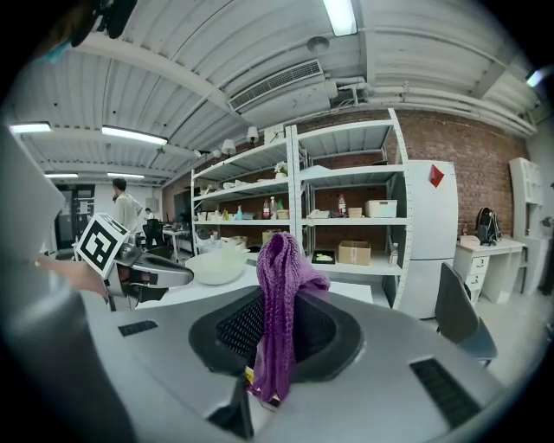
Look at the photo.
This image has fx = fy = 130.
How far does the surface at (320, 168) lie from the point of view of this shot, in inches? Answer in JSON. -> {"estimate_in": 43}
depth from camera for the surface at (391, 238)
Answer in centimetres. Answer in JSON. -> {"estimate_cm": 122}
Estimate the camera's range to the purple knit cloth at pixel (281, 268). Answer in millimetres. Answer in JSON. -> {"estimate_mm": 95}
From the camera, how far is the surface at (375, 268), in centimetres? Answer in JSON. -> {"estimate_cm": 94}
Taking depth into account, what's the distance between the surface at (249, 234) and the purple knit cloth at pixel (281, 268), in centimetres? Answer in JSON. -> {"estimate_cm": 235}
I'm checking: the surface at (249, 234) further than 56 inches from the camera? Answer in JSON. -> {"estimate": true}
